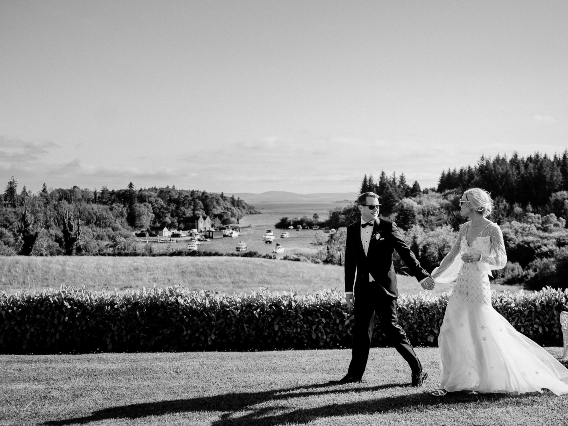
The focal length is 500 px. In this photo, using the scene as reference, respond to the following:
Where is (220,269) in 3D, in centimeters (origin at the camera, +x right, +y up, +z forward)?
(-370, -330, 2927)

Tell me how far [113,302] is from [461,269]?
25.3ft

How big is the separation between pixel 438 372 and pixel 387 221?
256 centimetres

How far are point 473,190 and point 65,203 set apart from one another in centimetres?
6994

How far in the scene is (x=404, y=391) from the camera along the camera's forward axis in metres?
6.06

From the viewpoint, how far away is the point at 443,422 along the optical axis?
4879mm

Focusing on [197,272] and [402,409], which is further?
[197,272]

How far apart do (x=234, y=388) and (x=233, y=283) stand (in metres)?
20.2

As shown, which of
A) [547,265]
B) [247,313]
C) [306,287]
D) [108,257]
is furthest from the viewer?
[547,265]

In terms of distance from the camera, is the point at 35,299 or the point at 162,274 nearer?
the point at 35,299

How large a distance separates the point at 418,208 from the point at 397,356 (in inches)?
2611

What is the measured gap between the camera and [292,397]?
597 cm

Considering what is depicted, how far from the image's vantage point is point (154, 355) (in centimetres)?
939

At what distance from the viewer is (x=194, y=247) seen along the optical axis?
50960 mm

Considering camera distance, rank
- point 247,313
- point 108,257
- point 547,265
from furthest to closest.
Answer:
point 547,265, point 108,257, point 247,313

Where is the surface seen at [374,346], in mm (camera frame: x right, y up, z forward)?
(1952, -2878, 10520)

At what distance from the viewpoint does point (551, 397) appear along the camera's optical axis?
5.56 m

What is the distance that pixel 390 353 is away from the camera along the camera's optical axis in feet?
29.7

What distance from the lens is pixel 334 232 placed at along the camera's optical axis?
184ft

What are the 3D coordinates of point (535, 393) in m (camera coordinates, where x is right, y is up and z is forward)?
(3.00, -2.16, 5.72)

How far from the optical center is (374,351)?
30.2 ft

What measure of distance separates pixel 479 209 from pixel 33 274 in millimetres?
26545

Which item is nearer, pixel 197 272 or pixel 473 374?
pixel 473 374
